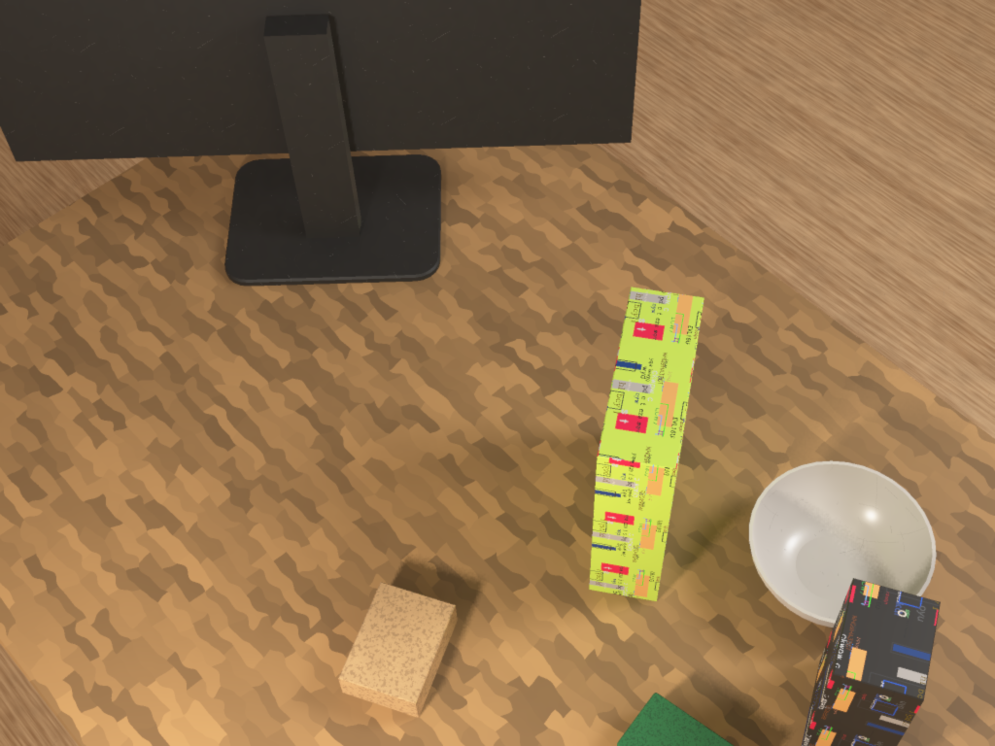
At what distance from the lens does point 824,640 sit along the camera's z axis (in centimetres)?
117.8

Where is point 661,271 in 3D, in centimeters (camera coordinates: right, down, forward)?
(16.6, -10.3, 141.1)

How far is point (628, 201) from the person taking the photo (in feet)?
4.808

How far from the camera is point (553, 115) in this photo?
133.4 cm

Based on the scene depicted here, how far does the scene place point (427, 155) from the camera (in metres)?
1.498

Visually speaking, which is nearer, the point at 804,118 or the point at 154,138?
the point at 154,138

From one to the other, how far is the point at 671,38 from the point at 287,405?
143.1cm

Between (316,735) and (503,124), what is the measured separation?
593 millimetres

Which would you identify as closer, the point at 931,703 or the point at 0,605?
the point at 931,703

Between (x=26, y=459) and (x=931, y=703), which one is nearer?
(x=931, y=703)

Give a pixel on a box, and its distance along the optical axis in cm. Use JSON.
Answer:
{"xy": [642, 442], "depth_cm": 103.5}

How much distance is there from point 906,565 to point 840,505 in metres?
0.077

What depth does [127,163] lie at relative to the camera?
2.365m

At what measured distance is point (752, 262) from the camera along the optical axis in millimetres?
1414

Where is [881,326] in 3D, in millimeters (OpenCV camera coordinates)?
(586, -70, 2127)

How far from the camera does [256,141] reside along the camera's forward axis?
1.357 metres

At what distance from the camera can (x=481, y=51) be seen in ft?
4.158

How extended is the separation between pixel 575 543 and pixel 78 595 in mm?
439
